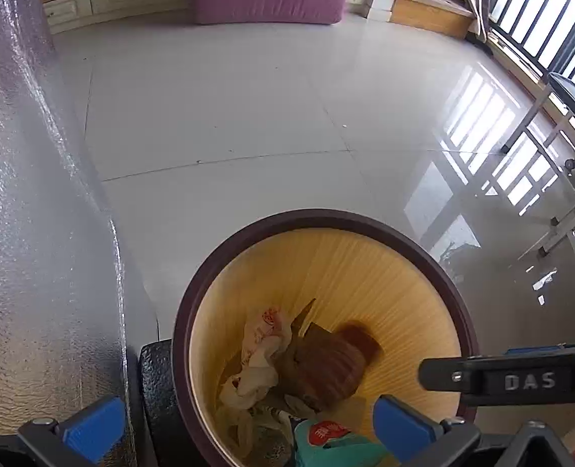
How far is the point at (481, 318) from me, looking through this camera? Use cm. 91.4 cm.
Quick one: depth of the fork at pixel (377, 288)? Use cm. No fork in view.
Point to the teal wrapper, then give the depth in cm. (330, 452), 25.2 cm
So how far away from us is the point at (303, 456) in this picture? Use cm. 26.8 cm.
